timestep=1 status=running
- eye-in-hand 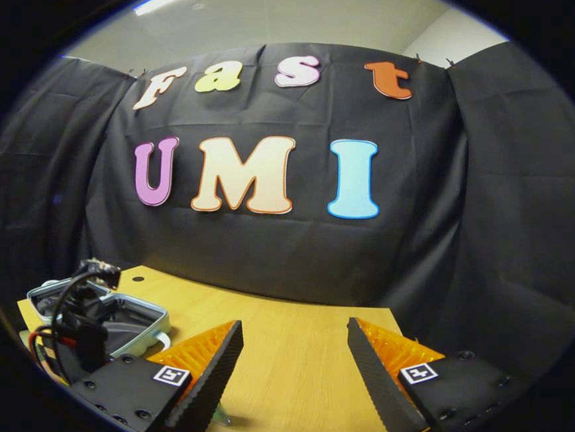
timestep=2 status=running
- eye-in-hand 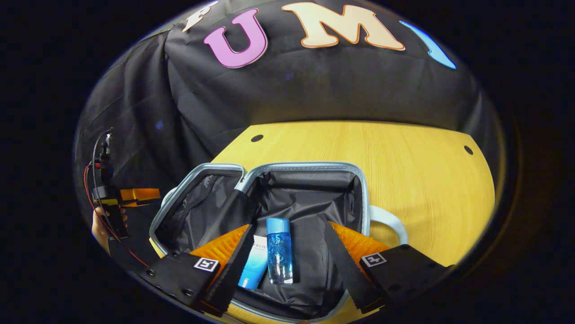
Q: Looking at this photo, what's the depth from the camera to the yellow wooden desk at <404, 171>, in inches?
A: approx. 11.0 inches
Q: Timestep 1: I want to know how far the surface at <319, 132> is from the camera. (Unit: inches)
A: approx. 29.1 inches
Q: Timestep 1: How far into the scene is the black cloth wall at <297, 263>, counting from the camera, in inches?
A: approx. 28.9 inches
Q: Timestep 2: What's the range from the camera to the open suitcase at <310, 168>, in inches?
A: approx. 10.7 inches
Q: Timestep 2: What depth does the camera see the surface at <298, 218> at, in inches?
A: approx. 10.4 inches
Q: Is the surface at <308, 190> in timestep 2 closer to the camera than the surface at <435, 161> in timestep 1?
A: yes
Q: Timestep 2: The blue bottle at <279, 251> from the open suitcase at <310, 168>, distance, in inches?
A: approx. 7.0 inches
